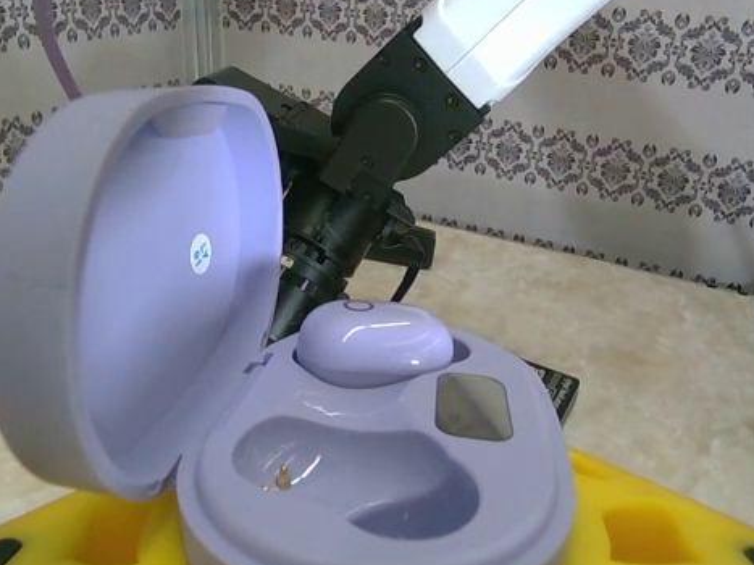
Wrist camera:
- If a divider were set up midway between the lid and the lilac earbud at (x=357, y=344), which compartment would the lid end up in, from the camera's view: left or right? Answer in JSON.
- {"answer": "left"}
- Seen from the camera, which direction should I sweep my arm to get from the lilac earbud at (x=357, y=344) over to the lid: right or left? Answer in JSON.
- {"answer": "left"}
